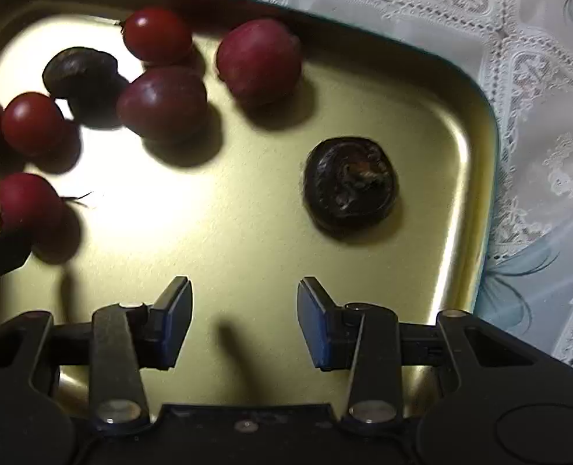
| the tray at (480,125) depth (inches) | 7.8 |
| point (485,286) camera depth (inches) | 7.5 |
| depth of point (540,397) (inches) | 2.3 |
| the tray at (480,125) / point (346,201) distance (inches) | 3.2 |
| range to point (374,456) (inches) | 2.1 |
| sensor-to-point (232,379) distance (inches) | 7.9 |
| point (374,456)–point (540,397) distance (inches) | 1.2 |
